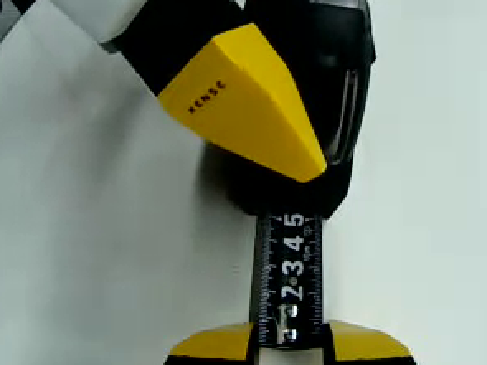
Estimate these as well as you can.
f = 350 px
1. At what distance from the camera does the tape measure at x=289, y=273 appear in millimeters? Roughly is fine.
Depth: 127 mm.
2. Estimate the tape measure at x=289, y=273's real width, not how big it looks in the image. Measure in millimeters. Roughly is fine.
25 mm, roughly.
